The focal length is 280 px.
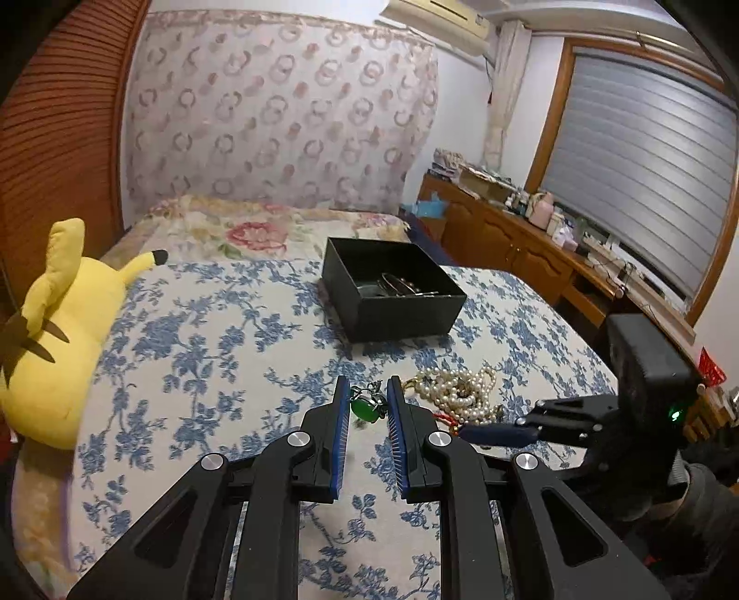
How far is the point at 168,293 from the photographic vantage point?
10.69 inches

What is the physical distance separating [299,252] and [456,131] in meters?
1.94

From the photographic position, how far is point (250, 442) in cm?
17.6

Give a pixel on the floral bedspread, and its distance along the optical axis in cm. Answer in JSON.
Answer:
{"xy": [222, 351], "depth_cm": 23.3}

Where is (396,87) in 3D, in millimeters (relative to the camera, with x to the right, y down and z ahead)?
(201, -1697, 1626)

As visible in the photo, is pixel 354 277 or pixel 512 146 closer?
pixel 354 277

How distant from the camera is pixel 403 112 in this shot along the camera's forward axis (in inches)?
69.53

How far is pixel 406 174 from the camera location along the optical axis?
2175 millimetres

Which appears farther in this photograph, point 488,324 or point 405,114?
point 405,114

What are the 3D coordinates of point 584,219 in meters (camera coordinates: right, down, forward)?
(1.322, -0.581, 1.299)

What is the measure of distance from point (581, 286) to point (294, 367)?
1.48m

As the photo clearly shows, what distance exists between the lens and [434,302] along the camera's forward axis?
0.934 feet

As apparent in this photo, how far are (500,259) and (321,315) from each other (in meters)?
1.55

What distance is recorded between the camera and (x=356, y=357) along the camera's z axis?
27.0 cm

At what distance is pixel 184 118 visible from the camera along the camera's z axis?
1.27 m

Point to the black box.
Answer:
(393, 296)

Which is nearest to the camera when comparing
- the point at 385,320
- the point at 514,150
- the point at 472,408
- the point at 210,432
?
the point at 210,432

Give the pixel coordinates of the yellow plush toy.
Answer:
(56, 342)

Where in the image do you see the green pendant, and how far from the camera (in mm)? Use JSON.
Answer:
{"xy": [365, 409], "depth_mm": 124}

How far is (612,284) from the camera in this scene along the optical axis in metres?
1.05

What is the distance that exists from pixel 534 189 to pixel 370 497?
2.24 m
